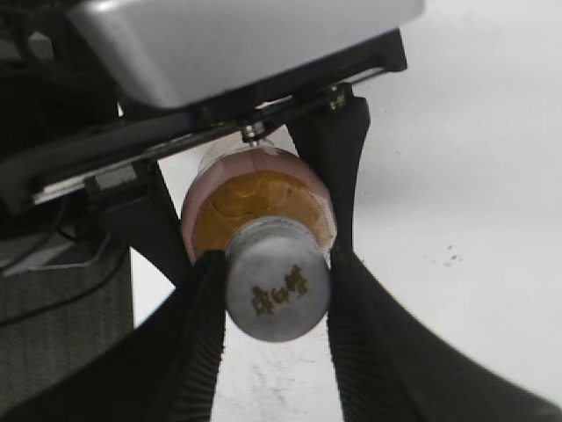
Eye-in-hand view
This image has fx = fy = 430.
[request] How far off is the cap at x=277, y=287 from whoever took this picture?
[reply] 4.2 in
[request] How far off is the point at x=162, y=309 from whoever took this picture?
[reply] 3.4 in
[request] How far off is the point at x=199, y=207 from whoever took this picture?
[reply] 5.9 in
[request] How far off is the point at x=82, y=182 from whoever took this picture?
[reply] 6.0 in
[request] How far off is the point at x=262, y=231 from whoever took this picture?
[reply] 4.4 in
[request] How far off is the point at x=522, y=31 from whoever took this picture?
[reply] 12.7 in
